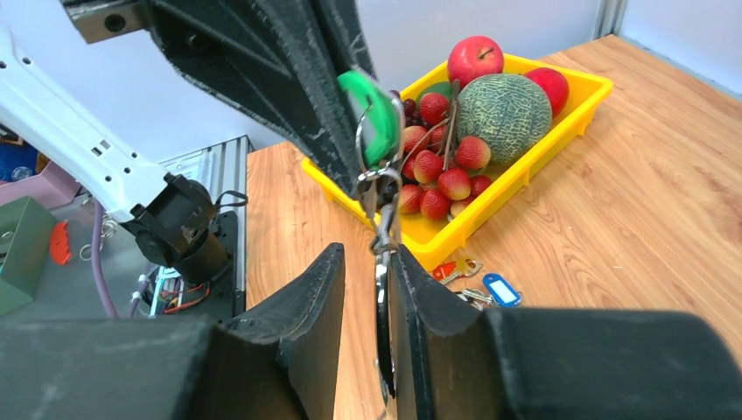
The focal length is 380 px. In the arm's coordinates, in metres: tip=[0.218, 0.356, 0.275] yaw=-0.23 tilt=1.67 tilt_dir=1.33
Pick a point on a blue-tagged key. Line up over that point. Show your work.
Blue-tagged key: at (506, 297)
Spot straight below the gripper: (352, 253)
Offset right in the image: about 0.102 m
Offset up in the image: about 0.116 m (as if seen from straight overhead; perspective puts the point's pixel below the landing spot)
Image right, in the arm's axes = (cos(yaw), sin(yaw)) = (cos(-0.23), sin(-0.23)) = (0.974, -0.228)
Image up, in the arm's axes = (-sin(yaw), cos(yaw)) = (0.228, 0.974)
Move = offset right * image right + offset up * image up = 0.102 * (0.974, -0.228) + 0.116 * (0.228, 0.974) = (0.126, 0.090) m
New position = tip + move = (0.218, 0.356) + (0.126, 0.090) = (0.344, 0.446) m
Distance to move = sqrt(0.126^2 + 0.090^2) = 0.155 m
Lined up before moving (within 0.02 m)? 0.155 >= 0.02, so no
